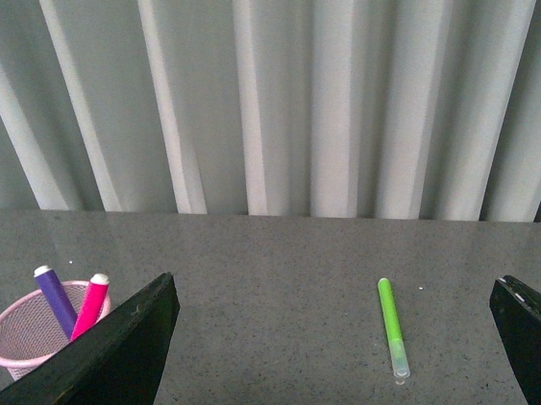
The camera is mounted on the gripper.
left/right shift for the cup @ <28, 336> (cm; count right as positive)	-24.7
in-plane offset from the gripper axis to the purple pen @ <55, 298> (cm; positive means right and up)	(-22.4, -17.6)
wrist frame vert delta from the gripper's centerline to the pink pen @ <87, 302> (cm; count up as positive)	-16.7
lateral gap from the gripper to the pink pen @ <87, 302> (cm; positive means right)	-18.6
camera-to-cup @ <28, 336> distance (cm)	33.7
